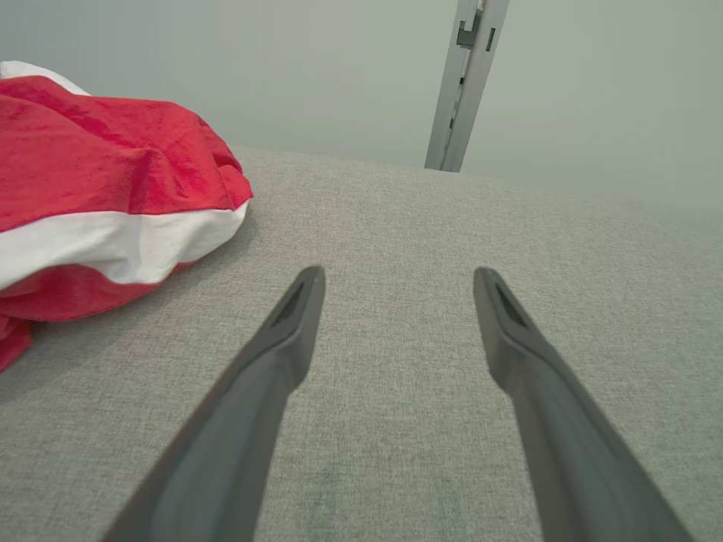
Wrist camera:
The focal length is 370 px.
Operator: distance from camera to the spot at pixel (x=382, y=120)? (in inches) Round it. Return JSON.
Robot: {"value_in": 26}
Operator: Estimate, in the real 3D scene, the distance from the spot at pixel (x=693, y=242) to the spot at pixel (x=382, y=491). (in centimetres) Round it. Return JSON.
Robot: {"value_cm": 40}
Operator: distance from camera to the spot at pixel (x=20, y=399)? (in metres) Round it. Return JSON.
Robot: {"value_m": 0.17}
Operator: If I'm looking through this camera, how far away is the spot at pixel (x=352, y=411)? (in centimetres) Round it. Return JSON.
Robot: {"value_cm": 18}
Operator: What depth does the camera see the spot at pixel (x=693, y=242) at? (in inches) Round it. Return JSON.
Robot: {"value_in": 14}
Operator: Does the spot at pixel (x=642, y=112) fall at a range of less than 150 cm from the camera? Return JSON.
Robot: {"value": true}
